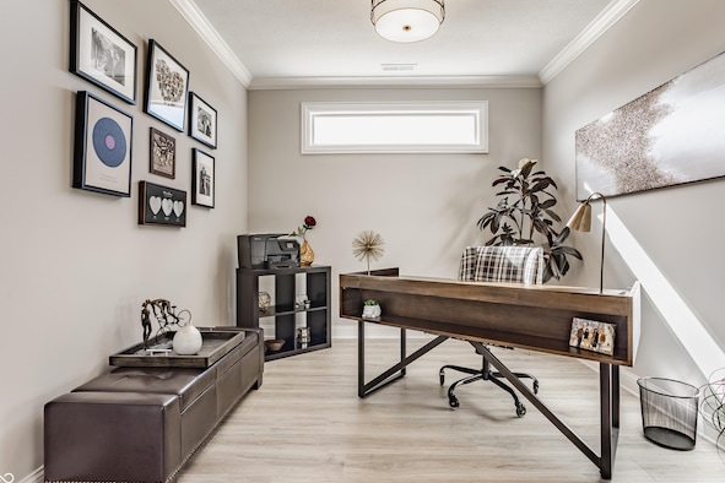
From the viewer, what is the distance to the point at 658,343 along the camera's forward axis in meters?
2.56

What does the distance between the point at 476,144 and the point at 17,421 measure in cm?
425

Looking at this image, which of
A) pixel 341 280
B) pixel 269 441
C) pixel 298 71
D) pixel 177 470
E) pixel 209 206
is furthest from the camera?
pixel 298 71

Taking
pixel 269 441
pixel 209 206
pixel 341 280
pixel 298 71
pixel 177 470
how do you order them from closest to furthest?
pixel 177 470 < pixel 269 441 < pixel 341 280 < pixel 209 206 < pixel 298 71

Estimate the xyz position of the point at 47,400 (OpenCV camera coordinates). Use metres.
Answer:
(-1.35, 0.68, 1.76)

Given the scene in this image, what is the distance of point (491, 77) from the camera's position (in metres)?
4.31

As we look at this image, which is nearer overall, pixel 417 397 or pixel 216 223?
pixel 417 397

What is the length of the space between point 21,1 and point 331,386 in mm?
2741

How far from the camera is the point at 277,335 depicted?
403 cm

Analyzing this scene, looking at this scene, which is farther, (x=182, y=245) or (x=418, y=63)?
(x=418, y=63)

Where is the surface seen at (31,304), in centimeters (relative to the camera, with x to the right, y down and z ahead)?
(-136, 26, 168)

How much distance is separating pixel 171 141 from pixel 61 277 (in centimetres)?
128

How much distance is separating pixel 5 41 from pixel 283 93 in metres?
3.12

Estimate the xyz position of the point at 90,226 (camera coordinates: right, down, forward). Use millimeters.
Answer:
(-1342, -77, 2004)

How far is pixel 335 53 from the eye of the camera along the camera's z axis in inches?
148

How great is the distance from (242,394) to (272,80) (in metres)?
3.33

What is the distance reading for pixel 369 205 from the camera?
14.7 ft

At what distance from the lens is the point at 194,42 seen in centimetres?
317

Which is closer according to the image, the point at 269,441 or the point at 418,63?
the point at 269,441

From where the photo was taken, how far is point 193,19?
3073 mm

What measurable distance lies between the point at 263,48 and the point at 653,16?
3.07 m

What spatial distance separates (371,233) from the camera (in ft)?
14.4

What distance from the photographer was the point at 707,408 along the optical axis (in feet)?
7.25
